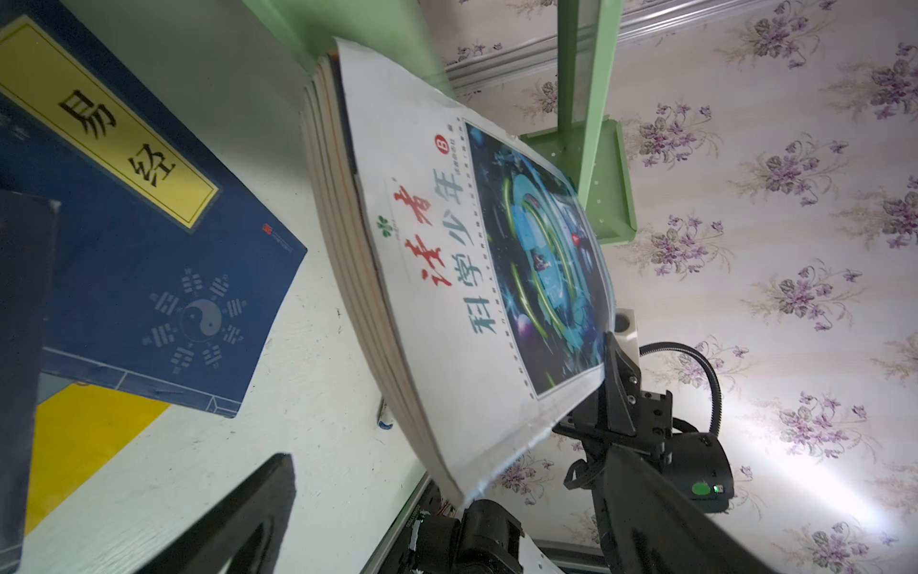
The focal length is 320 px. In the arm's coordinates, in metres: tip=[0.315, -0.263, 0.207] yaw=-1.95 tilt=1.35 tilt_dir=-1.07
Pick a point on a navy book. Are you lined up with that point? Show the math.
Navy book: pixel (180, 259)
Spot straight below the gripper: (423, 469)
Error right in the picture ~ 0.009 m (measured parallel to the ground, though from here the point appears left of the landing spot)
Error up in the picture ~ 0.096 m
Picture right, in the arm's axes = (cos(yaw), sin(yaw)) = (cos(-1.95), sin(-1.95)) = (-0.370, -0.929)
Picture up, in the arm's axes = (-sin(yaw), cos(yaw)) = (0.929, -0.370)
Move = error right * picture right + error up * picture up = 0.009 * (-0.370, -0.929) + 0.096 * (0.929, -0.370) = (0.086, -0.044) m
New position = tip + move = (0.315, -0.263) + (0.086, -0.044) = (0.401, -0.307) m
Length of the move = sqrt(0.086**2 + (-0.044)**2) = 0.097 m
Lined up (within 0.02 m)? 0.097 >= 0.02, so no
